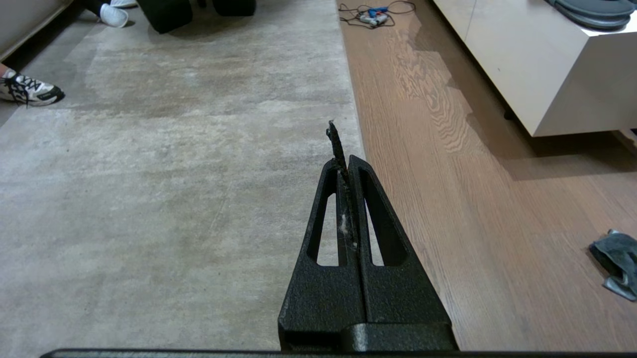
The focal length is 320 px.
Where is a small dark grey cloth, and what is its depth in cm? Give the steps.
Position in the image: (613, 250)
Edge pixels: (612, 230), (612, 291)
Size in the image = 291 - 230 = 61 px
Real size ~ 14.3 cm
Distance from the camera = focal length * real size / size in the image = 320 * 14.3 / 61 = 75.0 cm
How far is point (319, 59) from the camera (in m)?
1.46
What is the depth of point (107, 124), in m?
1.24
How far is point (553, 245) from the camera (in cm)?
81.1
